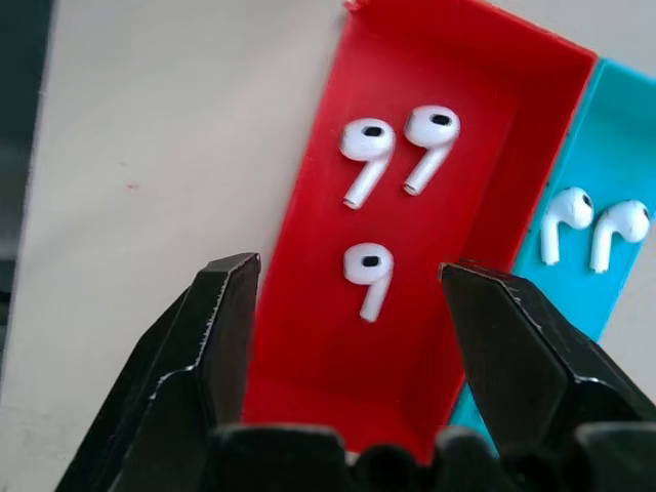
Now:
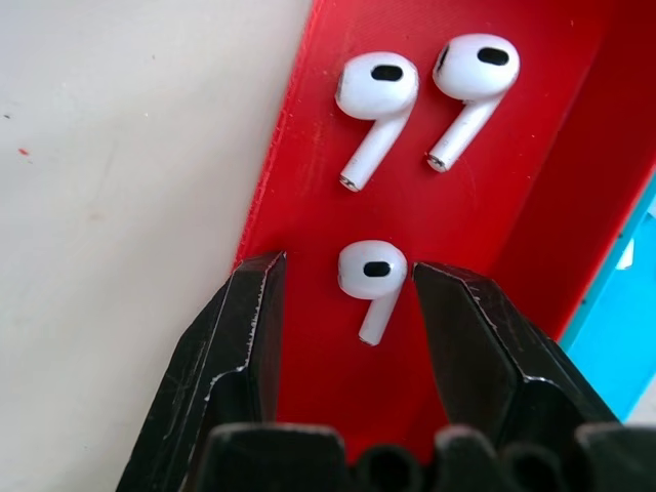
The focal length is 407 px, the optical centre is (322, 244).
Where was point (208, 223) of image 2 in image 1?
[252, 233]
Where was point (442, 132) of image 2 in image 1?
[412, 168]
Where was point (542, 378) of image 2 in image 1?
on the gripper
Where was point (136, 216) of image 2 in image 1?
[203, 229]
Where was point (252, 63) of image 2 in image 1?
[284, 125]
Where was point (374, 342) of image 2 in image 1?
[372, 319]
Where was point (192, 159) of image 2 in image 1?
[242, 189]
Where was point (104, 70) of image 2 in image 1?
[187, 131]
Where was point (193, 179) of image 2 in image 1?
[243, 203]
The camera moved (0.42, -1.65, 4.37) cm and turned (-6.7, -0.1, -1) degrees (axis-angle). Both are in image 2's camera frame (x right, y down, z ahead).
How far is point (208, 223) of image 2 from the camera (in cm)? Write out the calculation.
Match in image 1: (252, 233)
Lens distortion: small
With the camera's turn undone = (252, 233) rotated by (6.7, 0.1, 1) degrees = (253, 184)
Shift in x = 253 − 208 = 45 px
Pixels from centre = 253 − 322 = -69 px
Depth = (focal length × move right − pixels from centre × move ahead) ÷ shift = (407 × 0.42 − (-69) × 4.37) ÷ 45 = (170.94 − (-301.53)) ÷ 45 = 472.47 ÷ 45 = 10.5 cm
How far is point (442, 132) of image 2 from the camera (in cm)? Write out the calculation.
Match in image 1: (412, 168)
Lens distortion: small
With the camera's turn undone = (412, 168) rotated by (6.7, 0.1, 1) degrees = (417, 119)
Shift in x = 417 − 442 = -25 px
Pixels from centre = 417 − 322 = 95 px
Depth = (focal length × move right − pixels from centre × move ahead) ÷ shift = (407 × 0.42 − 95 × 4.37) ÷ (-25) = (170.94 − 415.15) ÷ (-25) = -244.21 ÷ (-25) = 9.8 cm
